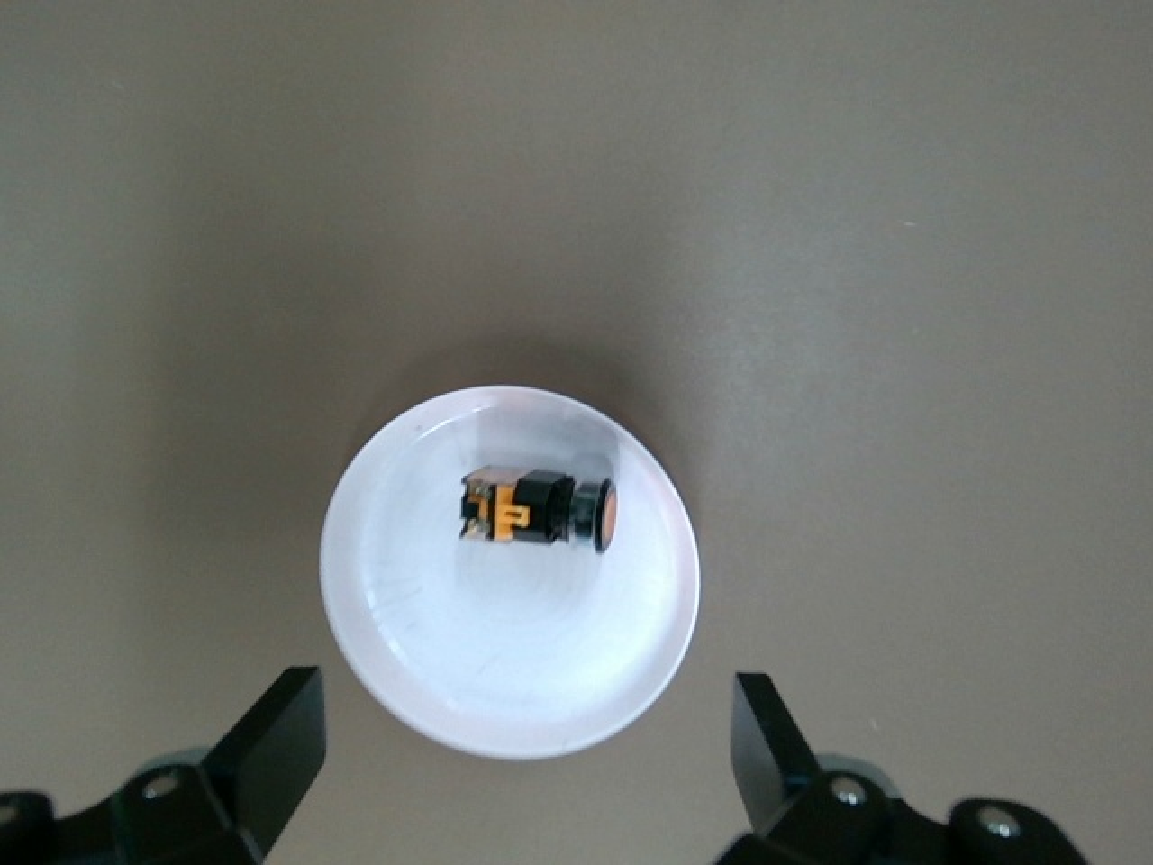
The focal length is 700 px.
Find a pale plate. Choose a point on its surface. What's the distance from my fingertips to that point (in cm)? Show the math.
Where the fingertips would meet: at (534, 689), depth ≈ 16.4 cm
Pale plate: at (517, 649), depth ≈ 35.4 cm
Forward = object depth − fingertip depth = 35.4 − 16.4 = 19.0 cm
Right of the fingertips ≈ -2.1 cm
Down from the fingertips ≈ 4.9 cm
Total distance = √(forward² + right² + down²) = √(19.0² + (-2.1)² + 4.9²) = 19.7 cm
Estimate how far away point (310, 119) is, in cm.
33.4
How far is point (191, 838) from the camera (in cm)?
9.5
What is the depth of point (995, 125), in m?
0.303
